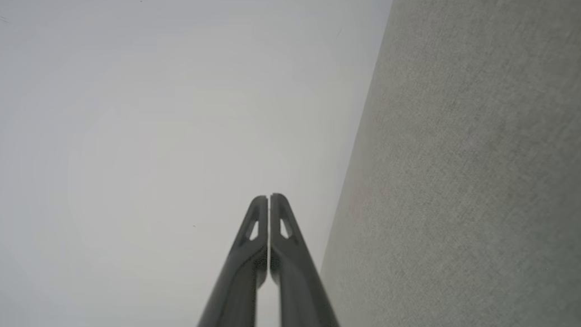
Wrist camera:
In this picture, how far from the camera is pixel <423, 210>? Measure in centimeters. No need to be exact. That's 25 cm.
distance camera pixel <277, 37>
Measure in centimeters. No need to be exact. That's 52 cm.
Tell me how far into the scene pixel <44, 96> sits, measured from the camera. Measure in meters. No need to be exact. The camera is 0.49 m from pixel <44, 96>.
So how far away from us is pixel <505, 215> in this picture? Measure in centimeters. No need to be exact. The depth is 17 cm.
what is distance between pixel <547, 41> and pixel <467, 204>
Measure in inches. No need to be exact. Just about 4 in.
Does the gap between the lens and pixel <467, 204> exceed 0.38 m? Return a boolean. False
